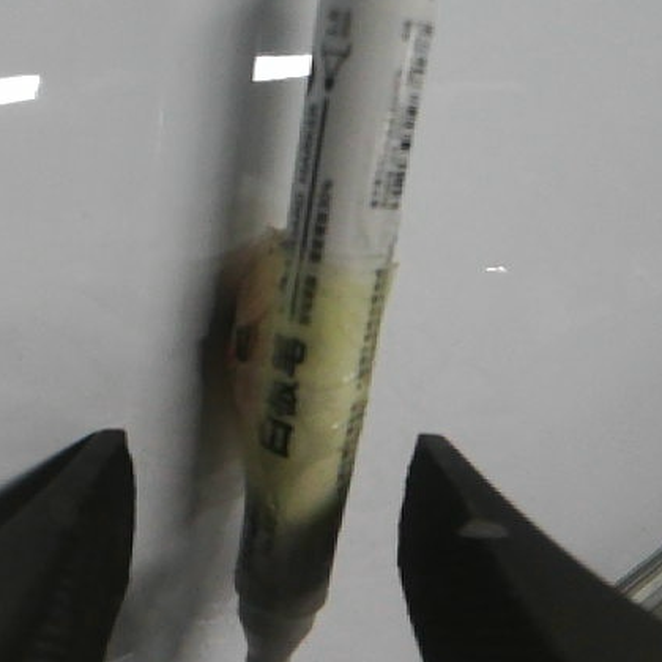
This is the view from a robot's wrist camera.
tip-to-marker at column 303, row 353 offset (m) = 0.004 right / 0.021 up / 0.001 forward
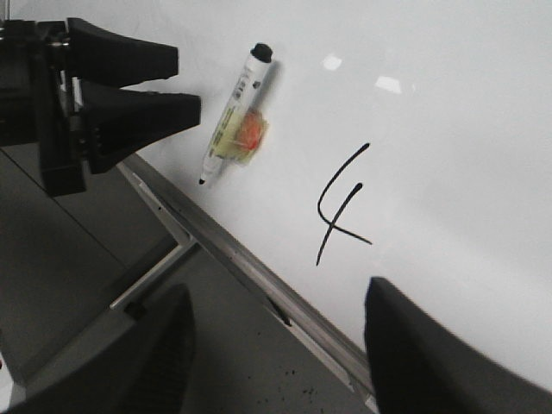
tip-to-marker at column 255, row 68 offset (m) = 0.014 left / 0.052 up / 0.212 forward
